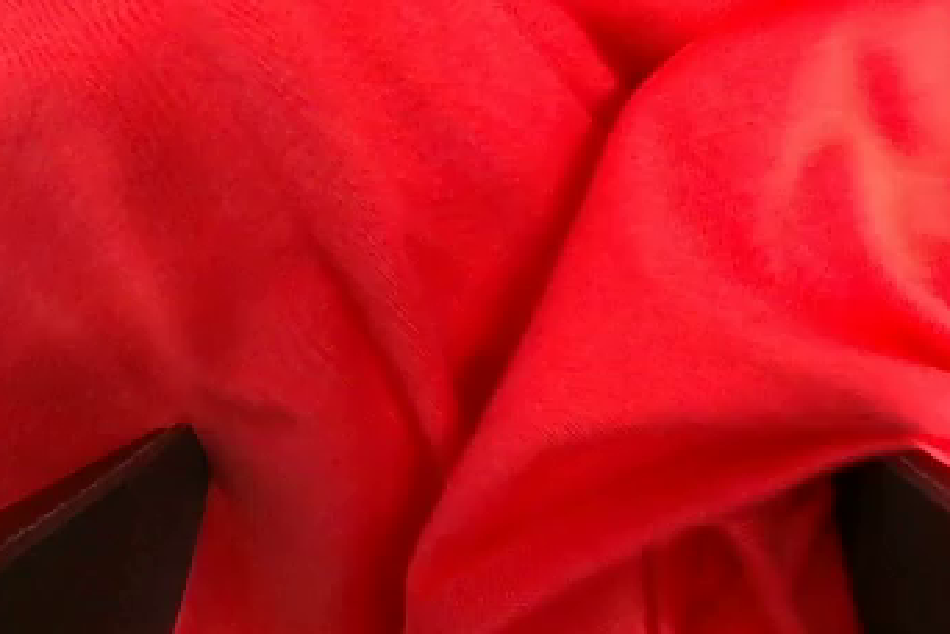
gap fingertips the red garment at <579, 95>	4.9 cm.
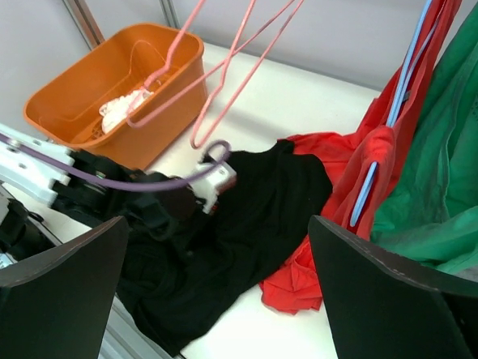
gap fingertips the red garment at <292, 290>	36.2 cm.
